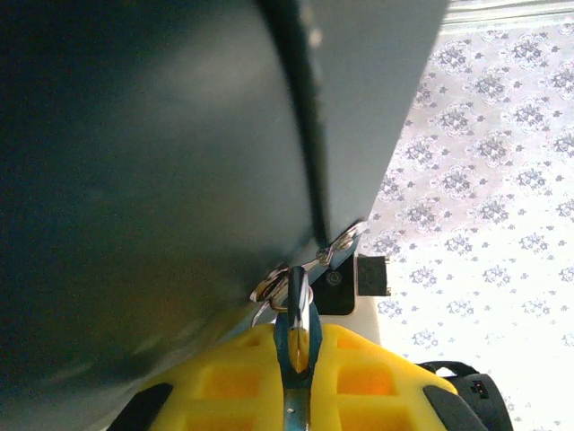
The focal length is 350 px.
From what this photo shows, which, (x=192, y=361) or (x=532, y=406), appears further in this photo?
(x=532, y=406)

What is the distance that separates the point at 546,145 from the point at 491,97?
0.131 metres

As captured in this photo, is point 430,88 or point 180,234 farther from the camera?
point 430,88

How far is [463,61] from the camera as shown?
647mm

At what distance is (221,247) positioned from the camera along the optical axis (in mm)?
69

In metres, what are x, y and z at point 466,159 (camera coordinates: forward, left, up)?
(0.647, -0.325, 0.105)

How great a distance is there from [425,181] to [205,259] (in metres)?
0.651

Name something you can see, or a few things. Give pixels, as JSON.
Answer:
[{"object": "box", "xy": [134, 180]}]

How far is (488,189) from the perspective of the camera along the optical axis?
0.642 meters

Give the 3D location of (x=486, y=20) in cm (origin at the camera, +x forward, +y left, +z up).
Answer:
(62.8, -35.2, 35.3)

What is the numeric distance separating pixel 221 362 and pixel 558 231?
74.3 cm

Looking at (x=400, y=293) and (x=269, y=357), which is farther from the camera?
(x=400, y=293)

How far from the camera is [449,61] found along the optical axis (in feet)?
2.135

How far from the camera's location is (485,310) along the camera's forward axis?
0.641m

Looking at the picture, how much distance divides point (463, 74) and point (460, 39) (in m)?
0.066

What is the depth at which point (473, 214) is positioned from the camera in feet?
2.118

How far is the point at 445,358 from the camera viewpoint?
649 mm

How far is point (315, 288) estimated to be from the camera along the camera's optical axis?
20.0 centimetres
